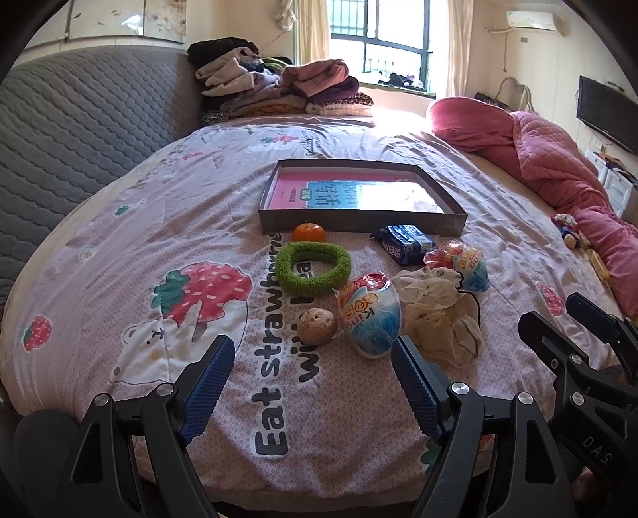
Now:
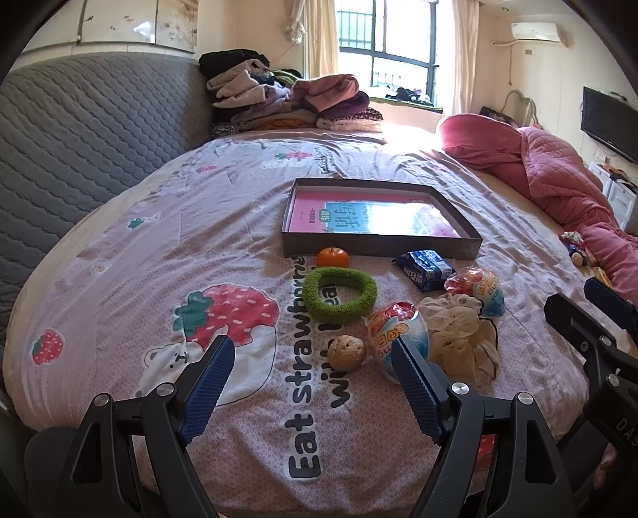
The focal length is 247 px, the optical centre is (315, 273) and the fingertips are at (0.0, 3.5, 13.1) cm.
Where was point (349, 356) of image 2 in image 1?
[317, 328]
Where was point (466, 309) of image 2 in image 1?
[443, 280]
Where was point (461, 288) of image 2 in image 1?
[441, 261]
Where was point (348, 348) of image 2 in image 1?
[317, 319]
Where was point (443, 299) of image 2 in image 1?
[420, 272]
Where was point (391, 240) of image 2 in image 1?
[370, 215]
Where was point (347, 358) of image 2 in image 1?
[316, 330]
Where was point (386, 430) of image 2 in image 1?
[357, 407]
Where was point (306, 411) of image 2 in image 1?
[273, 385]
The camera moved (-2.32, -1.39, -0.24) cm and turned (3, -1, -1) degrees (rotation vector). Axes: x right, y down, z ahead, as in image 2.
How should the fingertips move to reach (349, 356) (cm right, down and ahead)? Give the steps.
Same point in image 1: (317, 328)
Lens distortion: small
With the camera's turn undone = (317, 328) rotated by (-3, 1, 1) degrees = (320, 342)
Parallax in x = 320 − 349 = -29 px
Pixels from centre = 320 − 315 = 5 px
Depth = (focal length × move right − pixels from centre × move ahead) ÷ parallax = (247 × (-2.32) − 5 × (-0.24)) ÷ (-29) = (-573.04 − (-1.2)) ÷ (-29) = -571.84 ÷ (-29) = 19.7 cm
Right of the camera ≈ 2.9 cm
Down from the camera ≈ 7.0 cm
From the fingertips = (right, down, depth) − fingertips = (2.9, 7.0, 19.7) − (0.0, 3.5, 13.1) = (2.9, 3.5, 6.6) cm
Between the fingers? no
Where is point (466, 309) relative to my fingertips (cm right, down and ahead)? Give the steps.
Same point in image 1: (443, 280)
Lens distortion: too large to triangulate
Depth by eye ≈ 18.4 cm
Right of the camera ≈ 13.2 cm
Down from the camera ≈ 3.1 cm
From the fingertips = (right, down, depth) − fingertips = (13.2, 3.1, 18.4) − (0.0, 3.5, 13.1) = (13.2, -0.4, 5.3) cm
Between the fingers? no
